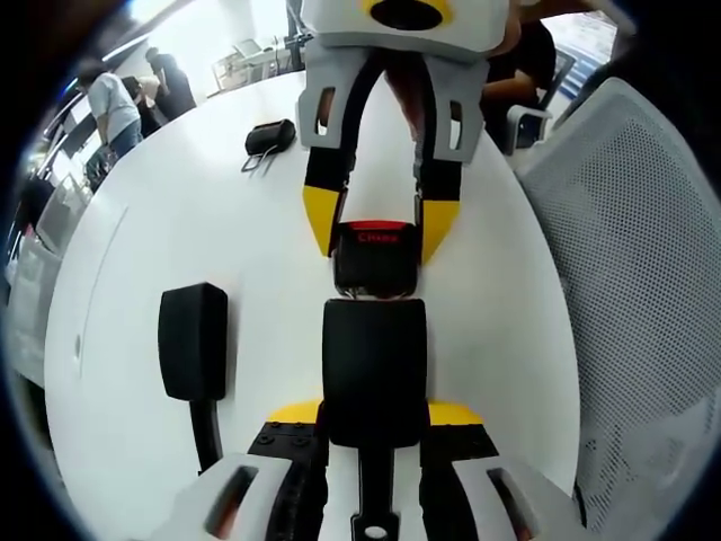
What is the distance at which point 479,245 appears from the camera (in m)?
0.16

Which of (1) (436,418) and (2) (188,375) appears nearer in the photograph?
(1) (436,418)

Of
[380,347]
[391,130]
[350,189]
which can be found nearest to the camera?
[380,347]

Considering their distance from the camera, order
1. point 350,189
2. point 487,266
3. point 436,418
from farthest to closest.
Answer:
point 350,189 > point 487,266 > point 436,418

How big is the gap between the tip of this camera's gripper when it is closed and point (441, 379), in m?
0.04

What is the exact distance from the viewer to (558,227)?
170 millimetres

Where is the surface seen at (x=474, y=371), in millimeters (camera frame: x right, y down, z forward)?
(63, 51, 130)

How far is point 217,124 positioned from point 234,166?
0.654 feet

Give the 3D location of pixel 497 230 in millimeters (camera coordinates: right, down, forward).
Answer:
(102, -46, 170)

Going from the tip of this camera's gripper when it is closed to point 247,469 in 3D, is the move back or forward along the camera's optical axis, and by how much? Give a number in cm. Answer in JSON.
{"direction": "back", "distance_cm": 6.9}

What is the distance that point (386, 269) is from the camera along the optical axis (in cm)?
13.4

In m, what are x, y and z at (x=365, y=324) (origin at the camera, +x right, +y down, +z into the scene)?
(-0.003, 0.017, 0.110)

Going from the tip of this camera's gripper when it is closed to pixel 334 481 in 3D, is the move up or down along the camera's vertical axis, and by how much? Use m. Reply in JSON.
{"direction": "down", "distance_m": 0.056}

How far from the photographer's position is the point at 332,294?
151mm

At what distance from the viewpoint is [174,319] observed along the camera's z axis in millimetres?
114

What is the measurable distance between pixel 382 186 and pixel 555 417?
22.7cm

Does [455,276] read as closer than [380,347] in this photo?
No

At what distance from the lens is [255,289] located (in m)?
0.15

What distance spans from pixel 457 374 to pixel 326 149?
0.485 feet

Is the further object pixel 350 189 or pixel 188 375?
pixel 350 189

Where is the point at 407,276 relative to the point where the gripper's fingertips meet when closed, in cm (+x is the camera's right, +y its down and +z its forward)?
(1.7, -6.5, 1.9)

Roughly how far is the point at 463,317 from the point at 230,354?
155 mm

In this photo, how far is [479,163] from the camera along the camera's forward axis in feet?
0.67

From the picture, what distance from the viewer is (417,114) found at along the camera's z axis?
11.9 centimetres

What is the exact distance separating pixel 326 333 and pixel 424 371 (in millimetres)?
50

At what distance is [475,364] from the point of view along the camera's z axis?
0.430 ft

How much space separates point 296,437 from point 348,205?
6.40 inches
